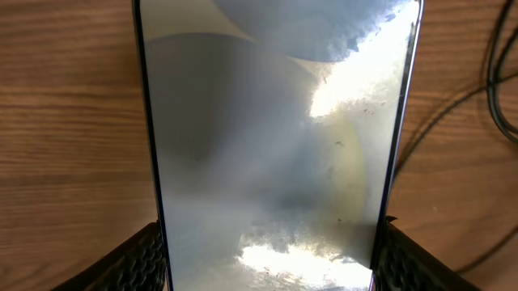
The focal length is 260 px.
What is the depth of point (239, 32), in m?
0.073
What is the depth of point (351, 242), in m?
0.088
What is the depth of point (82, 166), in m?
0.219
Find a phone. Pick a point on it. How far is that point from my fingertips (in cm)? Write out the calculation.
Where the fingertips would meet: pixel (257, 239), depth: about 9.5 cm
Phone: pixel (276, 75), depth: about 7.6 cm
Forward = object depth - fingertip depth = 7.6 - 9.5 = -1.9 cm
Right of the fingertips: about 0.6 cm
Down from the fingertips: about -5.4 cm
Straight-line distance = sqrt(forward^2 + right^2 + down^2) = sqrt((-1.9)^2 + 0.6^2 + (-5.4)^2) = 5.8 cm
